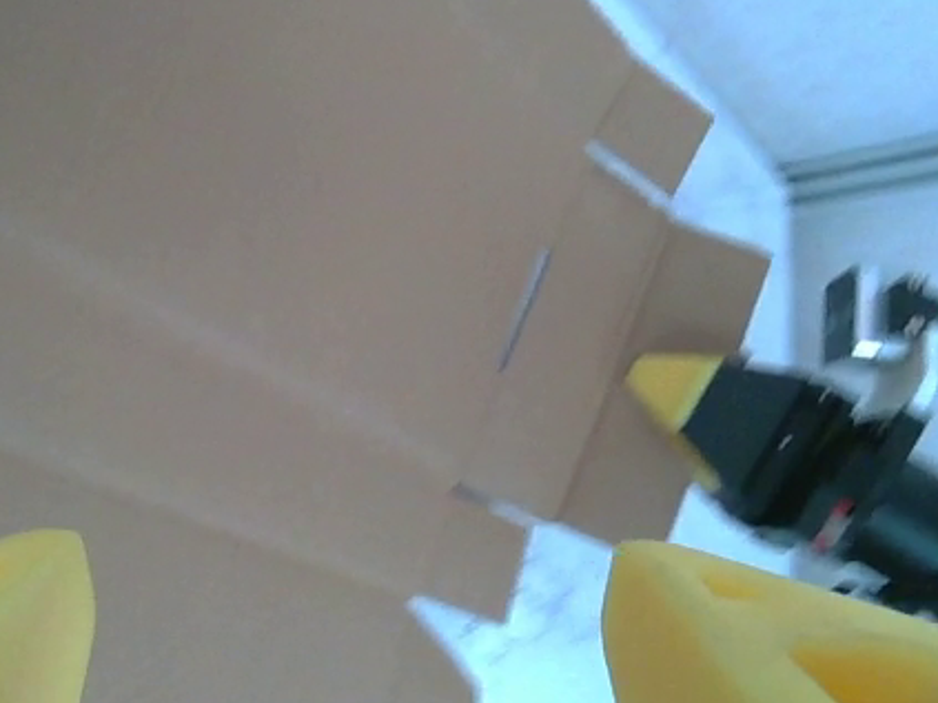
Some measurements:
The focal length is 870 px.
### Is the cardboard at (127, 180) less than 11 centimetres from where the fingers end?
No.

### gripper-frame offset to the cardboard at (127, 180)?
7.0 centimetres to the left, 2.4 centimetres down and 18.1 centimetres forward.

